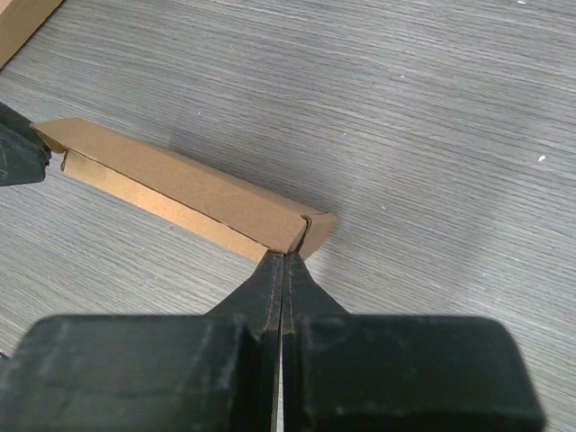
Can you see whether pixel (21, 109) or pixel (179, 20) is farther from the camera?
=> Of pixel (21, 109) and pixel (179, 20), the one farther from the camera is pixel (21, 109).
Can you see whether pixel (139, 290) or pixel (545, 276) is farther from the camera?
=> Of pixel (139, 290) and pixel (545, 276), the one farther from the camera is pixel (139, 290).
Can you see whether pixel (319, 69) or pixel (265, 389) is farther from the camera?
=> Of pixel (319, 69) and pixel (265, 389), the one farther from the camera is pixel (319, 69).
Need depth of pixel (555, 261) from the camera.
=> The distance between the lens and pixel (555, 261) is 19.5 cm.
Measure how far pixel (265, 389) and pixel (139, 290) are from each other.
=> The distance of pixel (265, 389) from pixel (139, 290) is about 23.5 cm.
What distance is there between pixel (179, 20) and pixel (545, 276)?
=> The direct distance between pixel (179, 20) and pixel (545, 276) works out to 29.5 cm.
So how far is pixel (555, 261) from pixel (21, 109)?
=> Taking depth into account, pixel (555, 261) and pixel (21, 109) are 41.0 cm apart.
